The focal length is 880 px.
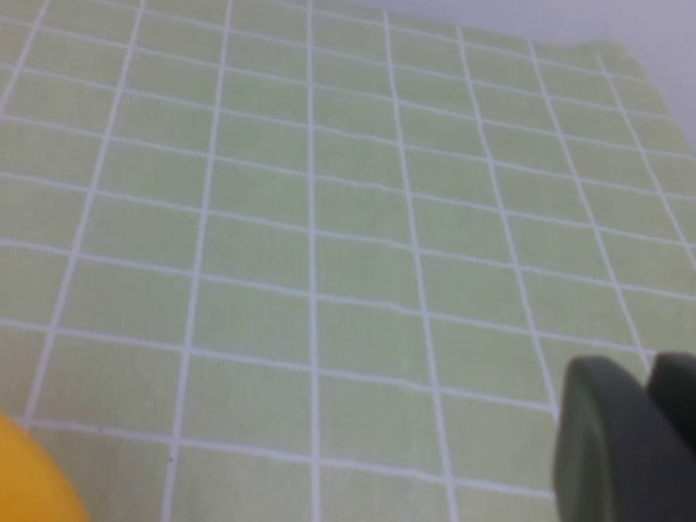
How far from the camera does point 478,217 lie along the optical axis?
0.45 m

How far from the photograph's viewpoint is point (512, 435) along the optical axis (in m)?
0.35

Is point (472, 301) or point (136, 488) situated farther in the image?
point (472, 301)

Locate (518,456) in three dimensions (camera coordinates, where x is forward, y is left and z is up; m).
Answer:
(0.347, -0.065, -0.075)

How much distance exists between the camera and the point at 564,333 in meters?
0.41

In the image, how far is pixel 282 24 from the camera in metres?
0.54

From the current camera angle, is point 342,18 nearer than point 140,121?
No

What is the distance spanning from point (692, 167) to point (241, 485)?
0.38m

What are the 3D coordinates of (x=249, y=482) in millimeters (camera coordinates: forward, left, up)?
(300, 33, -75)

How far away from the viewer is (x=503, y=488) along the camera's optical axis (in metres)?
0.33

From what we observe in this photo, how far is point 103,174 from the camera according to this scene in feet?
1.28

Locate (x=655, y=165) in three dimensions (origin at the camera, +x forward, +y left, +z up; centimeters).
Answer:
(54.4, -18.2, 5.7)

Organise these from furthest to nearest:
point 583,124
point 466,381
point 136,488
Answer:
point 583,124 > point 466,381 > point 136,488

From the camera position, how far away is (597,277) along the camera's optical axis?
0.45 m

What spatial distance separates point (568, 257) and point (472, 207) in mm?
53

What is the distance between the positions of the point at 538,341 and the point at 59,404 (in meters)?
0.21

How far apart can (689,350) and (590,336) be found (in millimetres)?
50

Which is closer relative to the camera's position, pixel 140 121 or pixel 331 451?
pixel 331 451

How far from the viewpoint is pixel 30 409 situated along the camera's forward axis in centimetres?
29.4

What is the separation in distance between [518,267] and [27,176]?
230mm

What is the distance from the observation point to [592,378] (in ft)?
0.36

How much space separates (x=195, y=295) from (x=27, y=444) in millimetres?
118

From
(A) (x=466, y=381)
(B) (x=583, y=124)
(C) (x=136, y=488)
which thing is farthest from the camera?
(B) (x=583, y=124)
